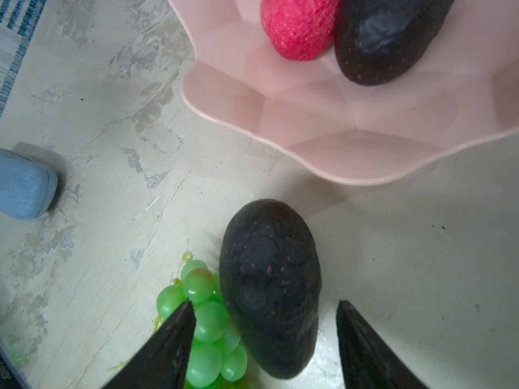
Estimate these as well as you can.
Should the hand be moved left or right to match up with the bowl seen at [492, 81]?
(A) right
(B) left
(A) right
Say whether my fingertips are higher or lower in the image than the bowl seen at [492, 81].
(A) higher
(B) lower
(B) lower
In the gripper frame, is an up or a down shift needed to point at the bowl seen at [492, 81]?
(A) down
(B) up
(B) up
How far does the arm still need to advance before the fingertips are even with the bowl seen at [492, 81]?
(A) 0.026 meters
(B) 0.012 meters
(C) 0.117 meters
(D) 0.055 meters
(D) 0.055 meters
